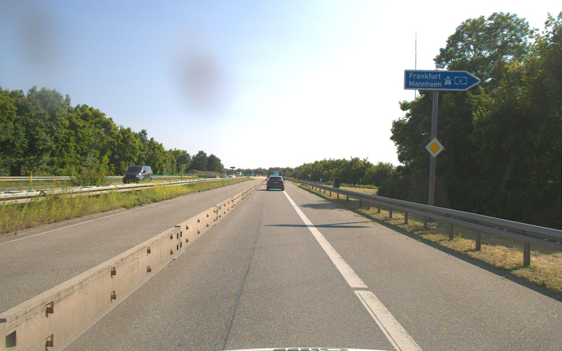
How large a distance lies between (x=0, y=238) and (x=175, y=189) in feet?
66.0

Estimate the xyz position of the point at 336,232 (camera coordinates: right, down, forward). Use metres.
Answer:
(1.43, 1.61, 13.35)

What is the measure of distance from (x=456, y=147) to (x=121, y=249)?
83.8 ft

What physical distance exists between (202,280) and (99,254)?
3230mm

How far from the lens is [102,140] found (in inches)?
2498

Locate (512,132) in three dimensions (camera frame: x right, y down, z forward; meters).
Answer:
(11.01, -1.85, 22.88)

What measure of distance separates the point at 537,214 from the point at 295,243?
15.3m

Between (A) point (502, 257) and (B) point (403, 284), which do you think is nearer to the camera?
(B) point (403, 284)

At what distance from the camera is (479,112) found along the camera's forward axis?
27.6 meters

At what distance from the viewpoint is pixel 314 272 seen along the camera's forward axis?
7771 mm

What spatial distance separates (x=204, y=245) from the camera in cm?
1059

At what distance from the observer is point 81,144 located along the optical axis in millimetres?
58915

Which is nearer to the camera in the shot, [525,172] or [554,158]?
[554,158]

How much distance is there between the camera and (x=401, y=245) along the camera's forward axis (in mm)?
10898

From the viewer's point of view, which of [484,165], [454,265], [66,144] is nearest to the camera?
[454,265]

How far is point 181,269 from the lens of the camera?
7.90m

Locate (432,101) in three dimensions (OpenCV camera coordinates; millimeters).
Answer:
(9932, -4612, 32007)

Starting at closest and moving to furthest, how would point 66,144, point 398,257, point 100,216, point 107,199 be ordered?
point 398,257 → point 100,216 → point 107,199 → point 66,144

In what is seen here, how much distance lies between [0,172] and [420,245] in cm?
4232

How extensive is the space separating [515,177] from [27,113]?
45.1 m

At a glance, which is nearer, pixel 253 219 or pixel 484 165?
pixel 253 219

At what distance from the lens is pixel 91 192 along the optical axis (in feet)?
59.8

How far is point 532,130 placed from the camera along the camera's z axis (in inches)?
1001
